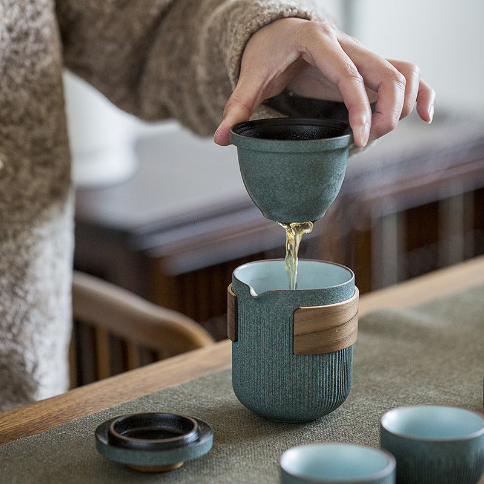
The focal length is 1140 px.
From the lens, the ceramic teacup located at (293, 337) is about 758 millimetres away.
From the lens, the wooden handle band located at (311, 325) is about 756 millimetres away.
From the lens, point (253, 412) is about 794 millimetres away.
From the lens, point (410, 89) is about 798 millimetres away.
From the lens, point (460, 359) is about 906 millimetres away.
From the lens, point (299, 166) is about 741 millimetres away.
